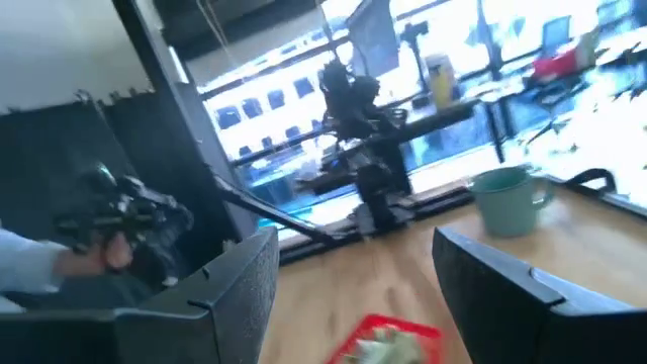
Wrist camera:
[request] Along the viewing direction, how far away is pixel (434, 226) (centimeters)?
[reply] Around 72 centimetres
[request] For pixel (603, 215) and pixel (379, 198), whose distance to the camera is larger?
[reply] Pixel (379, 198)
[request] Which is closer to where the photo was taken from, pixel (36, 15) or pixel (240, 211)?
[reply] Pixel (240, 211)
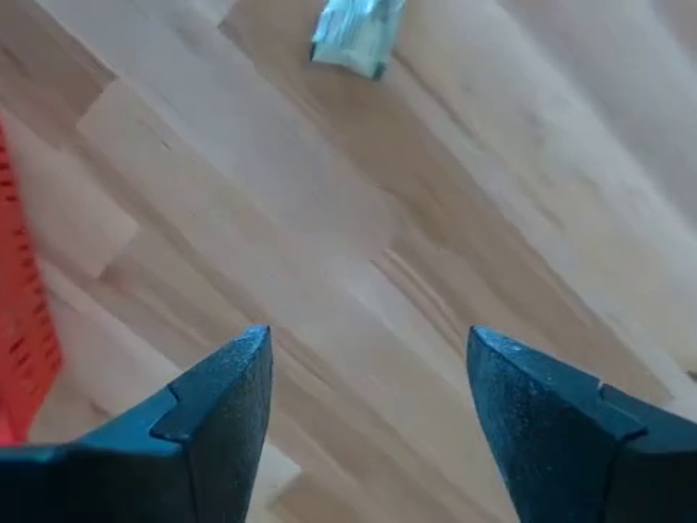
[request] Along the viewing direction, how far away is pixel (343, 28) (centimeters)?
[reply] Around 20 centimetres
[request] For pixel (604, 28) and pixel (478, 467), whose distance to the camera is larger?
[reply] Pixel (478, 467)
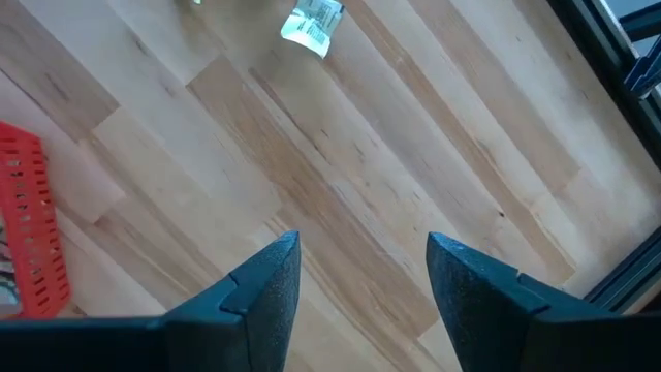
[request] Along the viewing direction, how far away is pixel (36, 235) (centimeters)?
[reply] Around 22 centimetres
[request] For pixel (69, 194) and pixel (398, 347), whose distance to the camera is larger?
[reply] Pixel (398, 347)
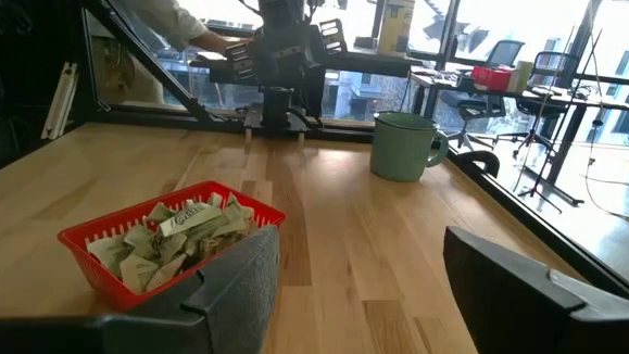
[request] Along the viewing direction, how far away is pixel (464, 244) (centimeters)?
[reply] Around 9 centimetres
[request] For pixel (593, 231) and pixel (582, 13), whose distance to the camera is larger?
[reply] Pixel (582, 13)
